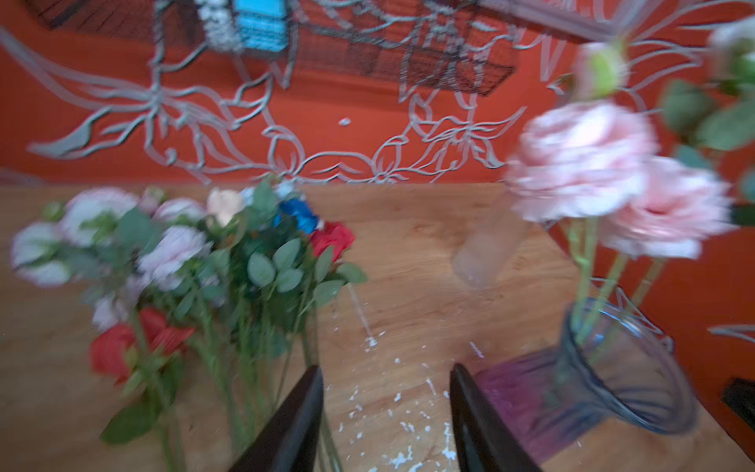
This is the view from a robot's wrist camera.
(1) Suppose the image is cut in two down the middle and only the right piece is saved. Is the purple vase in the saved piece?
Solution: yes
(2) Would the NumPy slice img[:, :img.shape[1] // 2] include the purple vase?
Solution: no
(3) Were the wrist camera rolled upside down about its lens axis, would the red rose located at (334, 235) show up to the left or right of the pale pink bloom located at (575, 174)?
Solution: right
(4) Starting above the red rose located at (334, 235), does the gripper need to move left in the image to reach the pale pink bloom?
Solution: no
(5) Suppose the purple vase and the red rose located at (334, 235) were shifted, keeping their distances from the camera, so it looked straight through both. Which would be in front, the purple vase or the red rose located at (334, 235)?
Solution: the purple vase
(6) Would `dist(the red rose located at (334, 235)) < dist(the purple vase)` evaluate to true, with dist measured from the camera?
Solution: no
